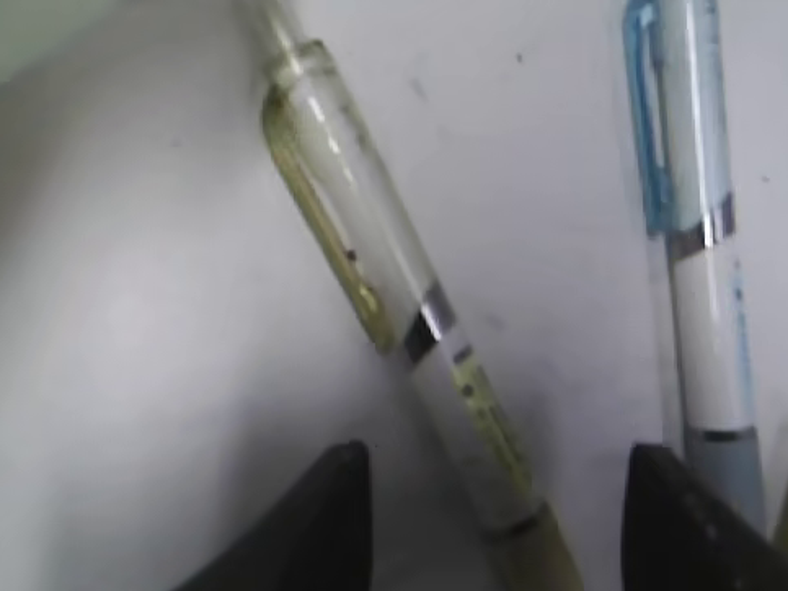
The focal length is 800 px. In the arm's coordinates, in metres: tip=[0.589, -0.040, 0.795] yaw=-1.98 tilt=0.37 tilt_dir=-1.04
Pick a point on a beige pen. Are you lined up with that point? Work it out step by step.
Beige pen: pixel (433, 368)
Where the gripper would land: (471, 483)
Error right in the picture ≈ -0.007 m
Error up in the picture ≈ 0.020 m
Picture right, in the arm's axes = (cos(yaw), sin(yaw)) = (cos(-1.98), sin(-1.98)) = (-0.398, -0.917)
Picture up, in the arm's axes = (-sin(yaw), cos(yaw)) = (0.917, -0.398)
Move = error right * picture right + error up * picture up = -0.007 * (-0.398, -0.917) + 0.020 * (0.917, -0.398) = (0.021, -0.002) m
New position = tip + move = (0.589, -0.040) + (0.021, -0.002) = (0.610, -0.042) m
Length of the move = sqrt(0.021^2 + (-0.002)^2) = 0.021 m
Lined up (within 0.02 m)? 0.021 >= 0.02, so no
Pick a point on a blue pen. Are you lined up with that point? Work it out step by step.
Blue pen: pixel (695, 275)
Where the gripper would land: (471, 483)
Error right in the picture ≈ 0.043 m
Error up in the picture ≈ 0.036 m
Picture right, in the arm's axes = (cos(yaw), sin(yaw)) = (cos(-1.98), sin(-1.98)) = (-0.398, -0.917)
Picture up, in the arm's axes = (-sin(yaw), cos(yaw)) = (0.917, -0.398)
Move = error right * picture right + error up * picture up = 0.043 * (-0.398, -0.917) + 0.036 * (0.917, -0.398) = (0.016, -0.054) m
New position = tip + move = (0.589, -0.040) + (0.016, -0.054) = (0.605, -0.094) m
Length of the move = sqrt(0.016^2 + (-0.054)^2) = 0.056 m
Lined up (within 0.02 m)? 0.056 >= 0.02, so no
